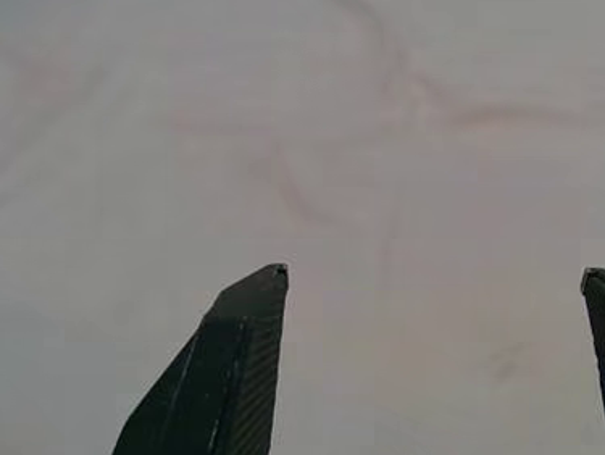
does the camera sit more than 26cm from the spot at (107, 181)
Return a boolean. True
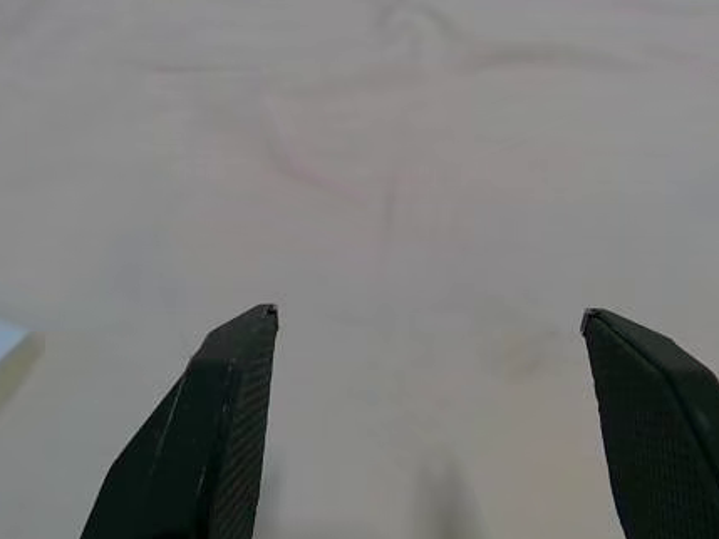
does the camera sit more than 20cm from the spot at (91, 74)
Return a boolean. True
